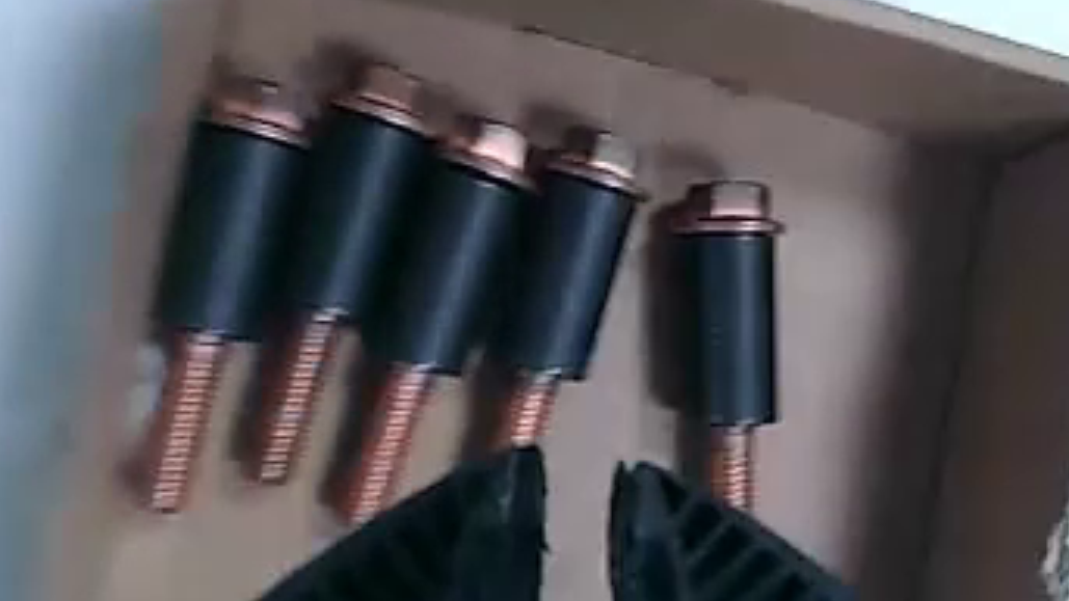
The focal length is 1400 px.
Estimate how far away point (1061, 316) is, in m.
0.235
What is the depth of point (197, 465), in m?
0.237
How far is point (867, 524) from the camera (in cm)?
26.0
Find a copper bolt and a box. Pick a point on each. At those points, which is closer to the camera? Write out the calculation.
Copper bolt: pixel (163, 465), depth: about 22.7 cm
Box: pixel (945, 166), depth: about 26.6 cm
Compare the depths: 22.7 < 26.6
Closer: copper bolt
